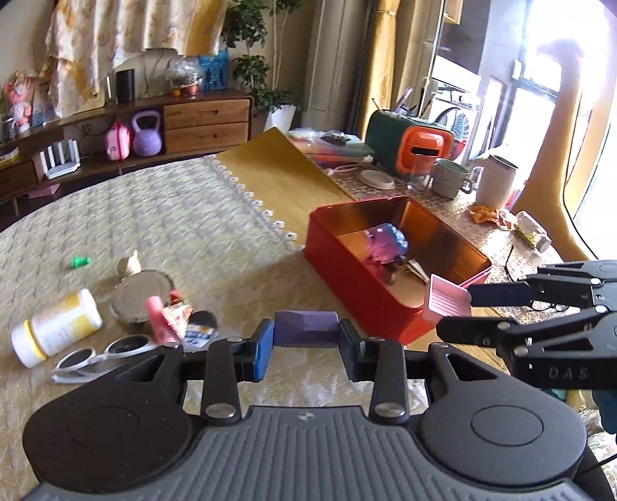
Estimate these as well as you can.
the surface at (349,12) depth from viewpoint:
1244 mm
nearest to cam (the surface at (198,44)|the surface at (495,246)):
The surface at (495,246)
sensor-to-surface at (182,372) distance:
83 mm
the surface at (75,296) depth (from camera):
214 mm
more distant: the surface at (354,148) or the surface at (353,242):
The surface at (354,148)
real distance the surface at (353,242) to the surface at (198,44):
1674 mm
